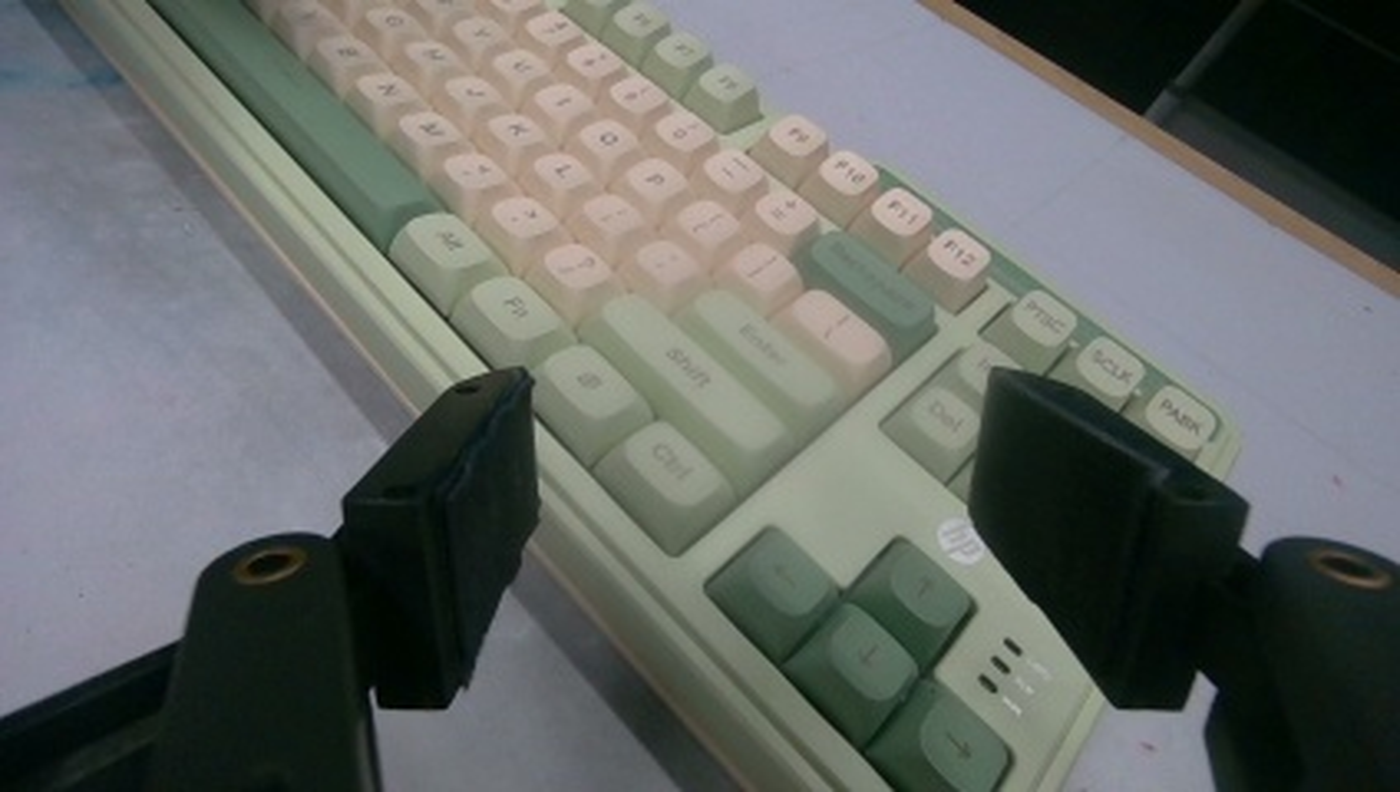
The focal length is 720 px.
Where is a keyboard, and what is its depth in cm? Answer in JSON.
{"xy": [533, 189], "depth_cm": 17.7}
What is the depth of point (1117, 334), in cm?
19.7
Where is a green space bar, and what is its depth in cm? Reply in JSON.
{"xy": [371, 186], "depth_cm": 16.1}
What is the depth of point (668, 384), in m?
0.146
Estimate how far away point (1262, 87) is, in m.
1.277
